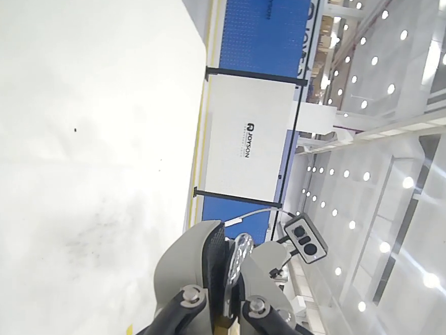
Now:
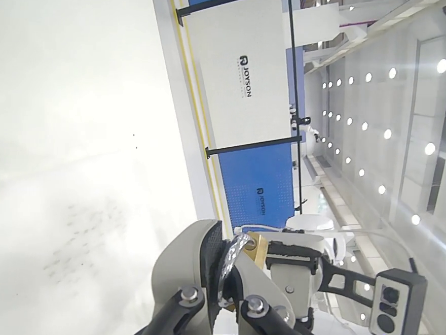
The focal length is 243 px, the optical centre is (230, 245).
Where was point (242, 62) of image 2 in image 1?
[249, 128]
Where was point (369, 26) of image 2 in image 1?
[356, 133]
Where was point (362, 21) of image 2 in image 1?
[352, 127]
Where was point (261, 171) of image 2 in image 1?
[238, 223]
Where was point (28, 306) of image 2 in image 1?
[44, 273]
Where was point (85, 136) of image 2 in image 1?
[131, 149]
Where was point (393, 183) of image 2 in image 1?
[348, 269]
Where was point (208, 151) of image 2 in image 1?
[195, 190]
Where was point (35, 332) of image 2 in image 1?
[39, 299]
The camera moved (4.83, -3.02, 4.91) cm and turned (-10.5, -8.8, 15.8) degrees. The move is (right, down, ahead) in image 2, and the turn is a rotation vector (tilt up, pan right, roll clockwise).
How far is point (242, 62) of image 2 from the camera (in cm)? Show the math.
Match in image 1: (249, 128)
Lens distortion: too large to triangulate
Depth by eye ~ 265.4 cm
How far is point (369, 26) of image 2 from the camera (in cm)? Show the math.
Match in image 1: (356, 133)
Lens distortion: too large to triangulate
Depth by eye ~ 603.6 cm
